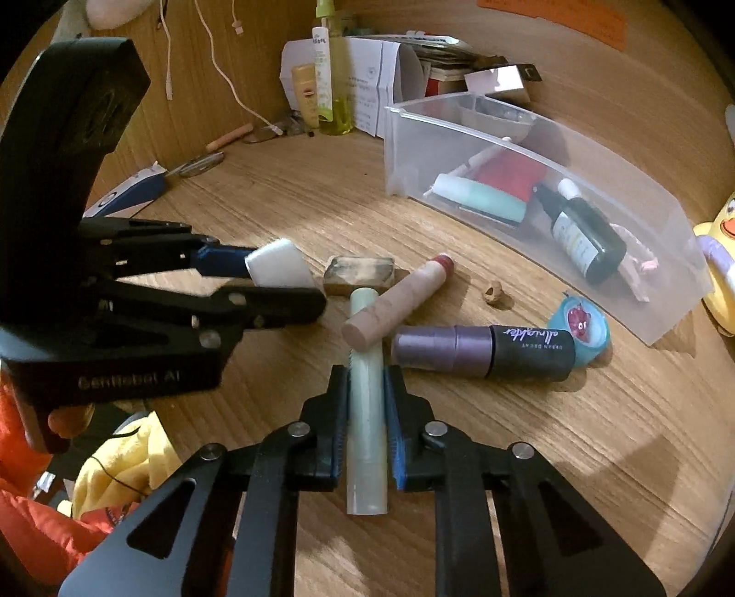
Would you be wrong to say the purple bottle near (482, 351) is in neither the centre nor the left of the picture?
No
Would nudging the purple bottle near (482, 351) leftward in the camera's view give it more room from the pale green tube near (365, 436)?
No
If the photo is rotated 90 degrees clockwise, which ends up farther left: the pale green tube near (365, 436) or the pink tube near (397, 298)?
The pale green tube
